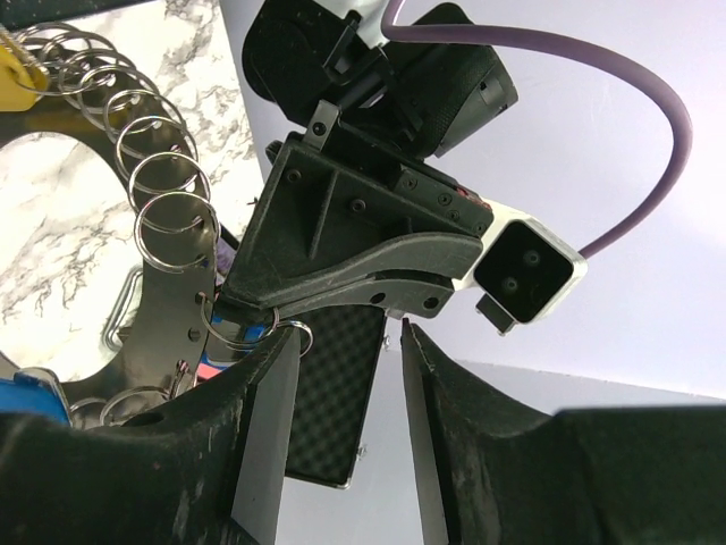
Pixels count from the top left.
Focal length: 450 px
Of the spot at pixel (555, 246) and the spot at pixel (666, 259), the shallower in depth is the spot at pixel (555, 246).
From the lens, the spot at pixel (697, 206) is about 623 mm away.
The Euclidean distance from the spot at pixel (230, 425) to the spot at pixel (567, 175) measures 670 mm.
